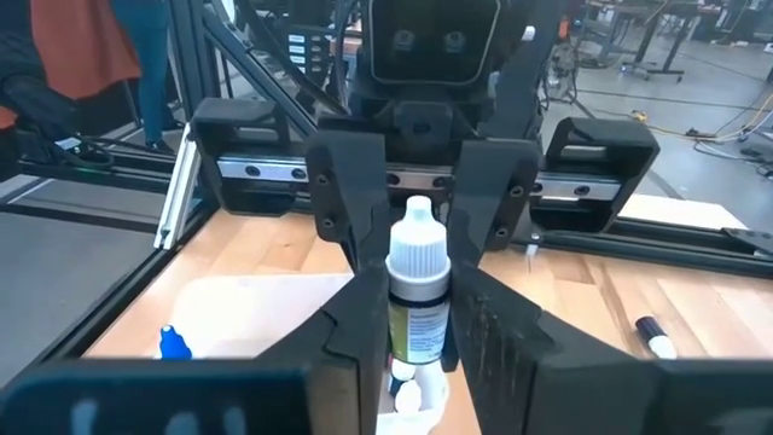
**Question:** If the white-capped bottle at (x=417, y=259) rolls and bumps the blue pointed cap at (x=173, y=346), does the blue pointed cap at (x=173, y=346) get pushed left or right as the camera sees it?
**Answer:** left

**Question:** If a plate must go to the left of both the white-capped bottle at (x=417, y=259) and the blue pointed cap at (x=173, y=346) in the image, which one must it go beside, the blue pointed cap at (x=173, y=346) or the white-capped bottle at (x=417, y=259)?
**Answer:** the blue pointed cap

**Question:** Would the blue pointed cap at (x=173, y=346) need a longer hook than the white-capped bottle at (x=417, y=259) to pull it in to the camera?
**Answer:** yes

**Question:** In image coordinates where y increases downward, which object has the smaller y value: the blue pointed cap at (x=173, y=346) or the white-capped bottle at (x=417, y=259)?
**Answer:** the white-capped bottle

